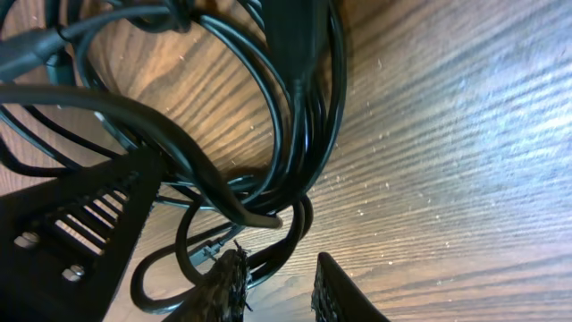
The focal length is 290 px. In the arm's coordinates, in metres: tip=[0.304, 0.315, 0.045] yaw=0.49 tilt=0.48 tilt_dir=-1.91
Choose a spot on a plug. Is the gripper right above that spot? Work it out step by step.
Plug: at (27, 49)
Where the gripper would land: (319, 180)
Error right in the image ≈ -0.116 m
Error up in the image ≈ 0.045 m
Image right, in the arm's axes = (cos(yaw), sin(yaw)) = (cos(0.49), sin(0.49)) = (0.882, 0.471)
Image up, in the arm's axes = (-sin(yaw), cos(yaw)) = (-0.471, 0.882)
Move = error right × image right + error up × image up = -0.116 × (0.882, 0.471) + 0.045 × (-0.471, 0.882) = (-0.124, -0.015) m
Target = tip + move = (0.304, 0.315) + (-0.124, -0.015) = (0.180, 0.300) m
Length of the move = √((-0.124)² + (-0.015)²) = 0.125 m
Lined up (within 0.02 m)? 0.125 ≥ 0.02, so no
